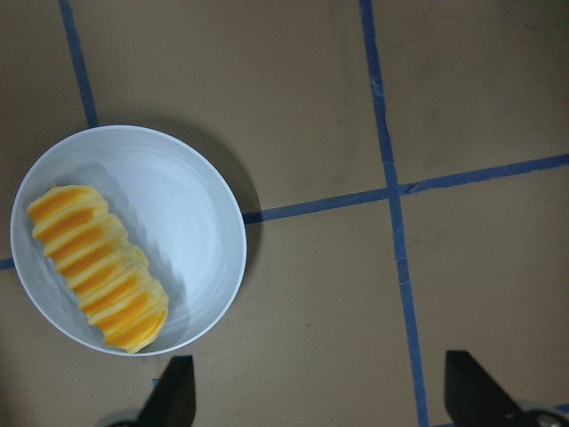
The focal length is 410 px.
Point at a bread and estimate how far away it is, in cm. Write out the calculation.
Location: (97, 266)
Edges: (52, 188), (150, 342)
Span in the image = √((150 − 52)² + (342 − 188)²) = 183 px
Actual span ≈ 15.0 cm
Depth = focal length × actual span / span in the image = 410 × 15.0 / 183 = 33.6 cm
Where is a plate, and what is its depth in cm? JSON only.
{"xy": [196, 222], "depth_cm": 37.1}
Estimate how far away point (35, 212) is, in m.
0.333
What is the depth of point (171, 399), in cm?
11.7
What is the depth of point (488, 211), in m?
0.365
